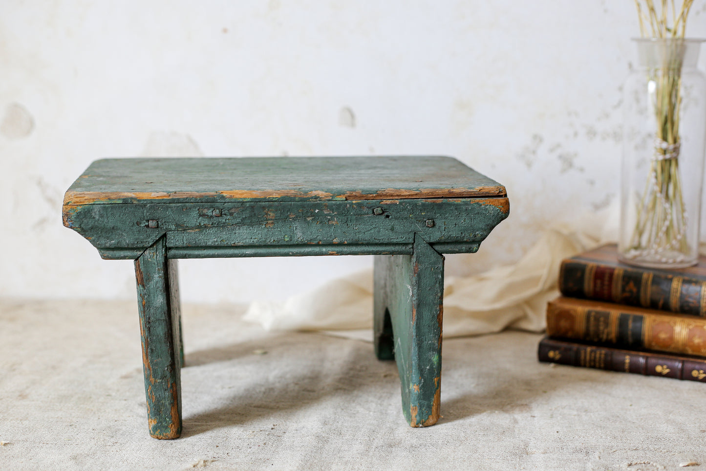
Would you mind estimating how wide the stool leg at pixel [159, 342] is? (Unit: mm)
27 millimetres
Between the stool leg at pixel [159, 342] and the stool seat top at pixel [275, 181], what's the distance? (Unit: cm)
14.7 centimetres
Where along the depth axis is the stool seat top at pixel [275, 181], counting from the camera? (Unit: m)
0.768 metres
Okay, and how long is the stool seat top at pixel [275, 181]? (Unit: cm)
32.1 centimetres
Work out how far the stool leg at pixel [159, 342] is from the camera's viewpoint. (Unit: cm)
74.9 centimetres
